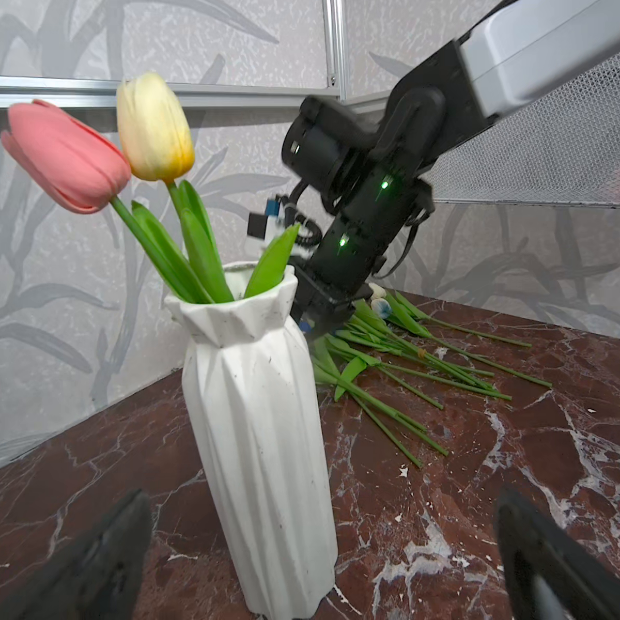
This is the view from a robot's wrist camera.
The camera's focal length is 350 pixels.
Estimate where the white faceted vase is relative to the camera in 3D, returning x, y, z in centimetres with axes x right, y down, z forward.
(-3.5, 6.2, 19.0)

